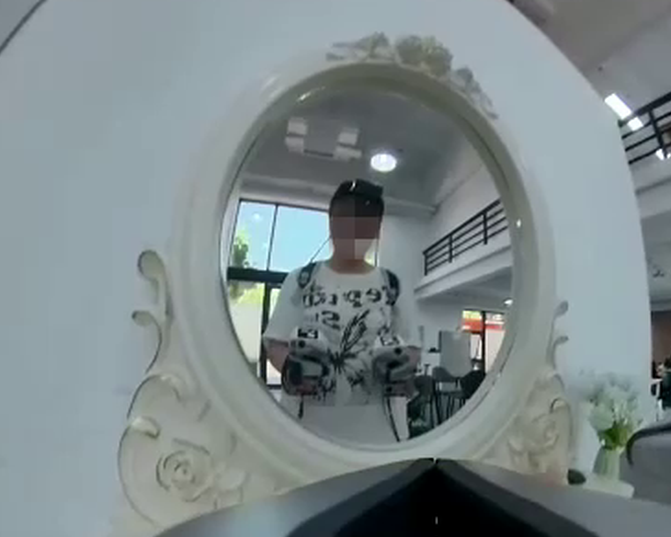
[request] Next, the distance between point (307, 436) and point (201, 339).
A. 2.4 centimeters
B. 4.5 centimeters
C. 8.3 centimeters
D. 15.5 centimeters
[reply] D.
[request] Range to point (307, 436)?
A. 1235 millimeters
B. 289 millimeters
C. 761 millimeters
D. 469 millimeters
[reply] B.
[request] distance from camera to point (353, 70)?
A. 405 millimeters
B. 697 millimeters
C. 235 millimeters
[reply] A.
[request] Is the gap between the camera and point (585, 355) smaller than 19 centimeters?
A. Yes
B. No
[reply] B.
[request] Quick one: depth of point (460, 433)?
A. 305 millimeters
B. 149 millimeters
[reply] A.
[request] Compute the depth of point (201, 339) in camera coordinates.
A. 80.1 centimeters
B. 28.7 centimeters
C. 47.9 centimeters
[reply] B.
